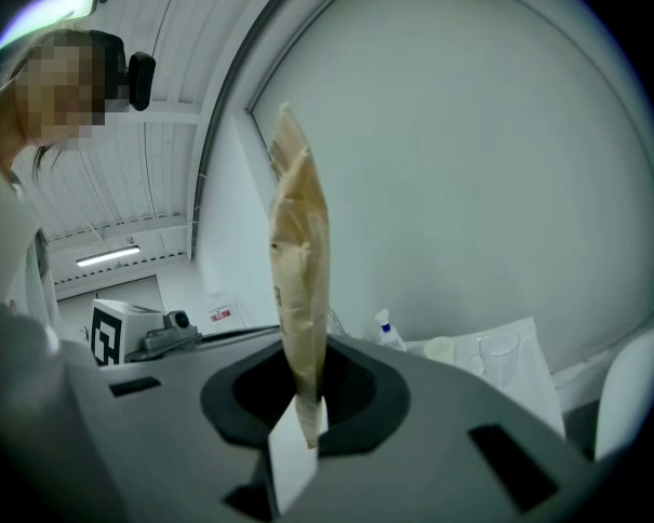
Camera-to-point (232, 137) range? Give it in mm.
846 millimeters
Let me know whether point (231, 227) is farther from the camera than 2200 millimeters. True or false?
false
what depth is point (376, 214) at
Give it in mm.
555 millimeters
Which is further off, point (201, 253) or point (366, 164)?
point (201, 253)
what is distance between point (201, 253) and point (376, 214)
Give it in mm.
3165 millimeters
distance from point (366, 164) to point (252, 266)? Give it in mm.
863 millimeters
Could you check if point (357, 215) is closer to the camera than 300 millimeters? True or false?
false
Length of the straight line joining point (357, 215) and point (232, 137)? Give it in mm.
1038 millimeters
